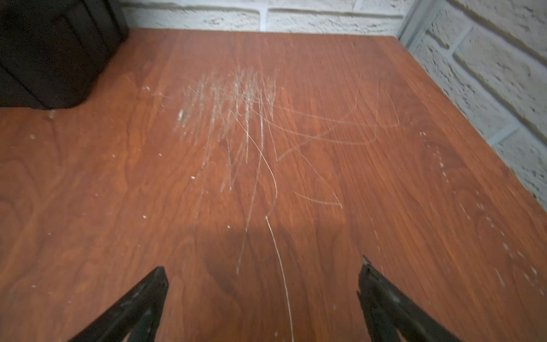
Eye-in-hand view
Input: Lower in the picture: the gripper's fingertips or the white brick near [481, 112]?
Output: the gripper's fingertips
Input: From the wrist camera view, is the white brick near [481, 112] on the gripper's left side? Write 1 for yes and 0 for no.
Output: 0
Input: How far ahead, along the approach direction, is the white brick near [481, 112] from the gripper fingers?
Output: 209 millimetres
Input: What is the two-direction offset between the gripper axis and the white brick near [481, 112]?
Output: right: 294 millimetres, up: 36 millimetres
